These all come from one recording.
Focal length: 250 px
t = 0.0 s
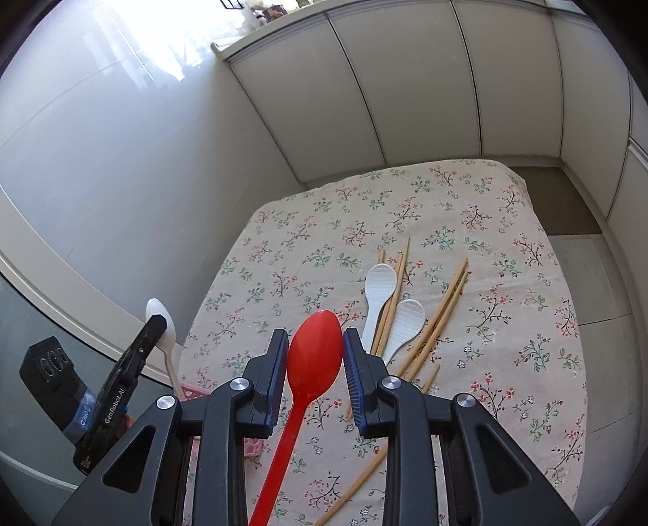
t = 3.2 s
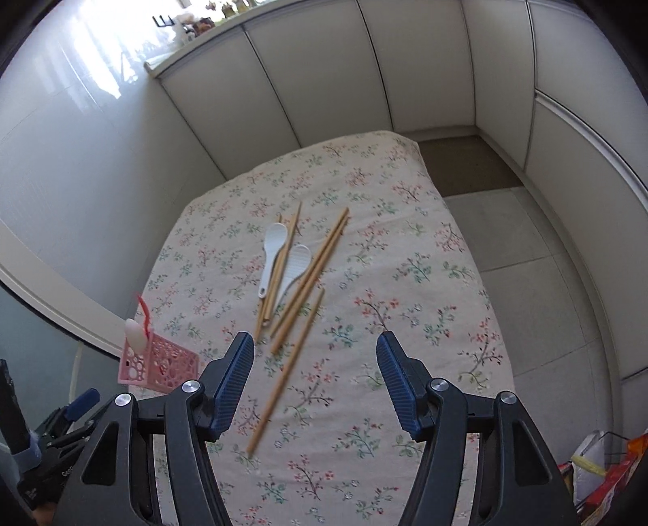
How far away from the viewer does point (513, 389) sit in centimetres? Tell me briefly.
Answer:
Roughly 18.8 centimeters.
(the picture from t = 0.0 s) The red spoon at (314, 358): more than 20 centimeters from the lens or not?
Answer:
No
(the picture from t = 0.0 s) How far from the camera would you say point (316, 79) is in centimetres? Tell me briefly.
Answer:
Approximately 66.4 centimeters.
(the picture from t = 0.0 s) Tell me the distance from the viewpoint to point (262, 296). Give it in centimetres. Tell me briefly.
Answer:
41.9 centimeters from the camera.
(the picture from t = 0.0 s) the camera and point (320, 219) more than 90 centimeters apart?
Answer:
No
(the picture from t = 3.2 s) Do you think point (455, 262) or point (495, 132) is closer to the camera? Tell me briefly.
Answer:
Point (455, 262) is nearer.
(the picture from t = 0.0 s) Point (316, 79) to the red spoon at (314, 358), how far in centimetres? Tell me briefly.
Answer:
Around 89.6 centimeters, point to point.
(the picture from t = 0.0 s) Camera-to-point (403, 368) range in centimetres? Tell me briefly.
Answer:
Approximately 25.6 centimeters.
